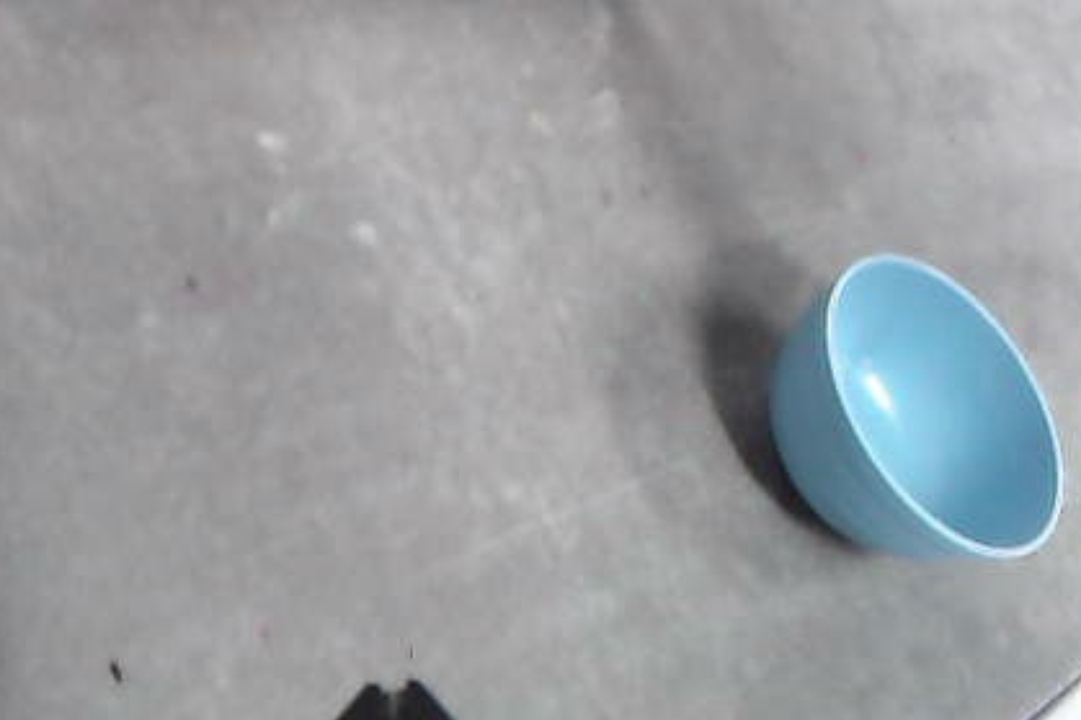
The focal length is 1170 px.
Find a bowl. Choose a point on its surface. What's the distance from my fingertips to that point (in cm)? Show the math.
Where the fingertips would meet: at (405, 714), depth ≈ 12.3 cm
Bowl: at (919, 406), depth ≈ 49.6 cm
Ahead = object depth - fingertip depth = 49.6 - 12.3 = 37.3 cm
Right of the fingertips ≈ 21.9 cm
Down from the fingertips ≈ -4.1 cm
Total distance = sqrt(ahead^2 + right^2 + down^2) = sqrt(37.3^2 + 21.9^2 + (-4.1)^2) = 43.4 cm
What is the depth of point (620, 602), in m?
0.398
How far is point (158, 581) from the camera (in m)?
0.322
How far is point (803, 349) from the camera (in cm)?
42.9
